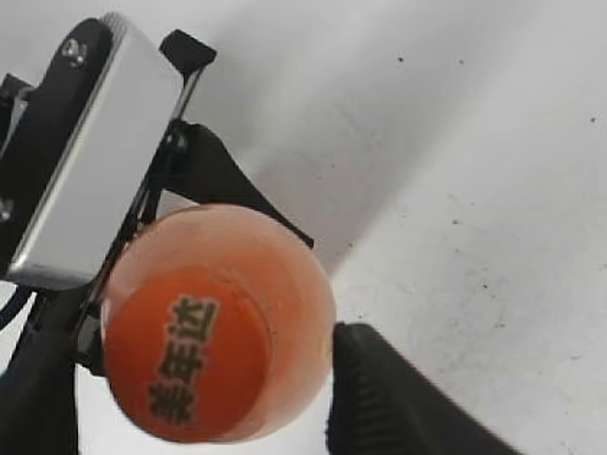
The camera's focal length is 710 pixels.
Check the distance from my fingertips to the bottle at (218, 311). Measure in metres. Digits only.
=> 0.013
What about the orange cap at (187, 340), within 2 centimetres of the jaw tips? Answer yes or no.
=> Yes
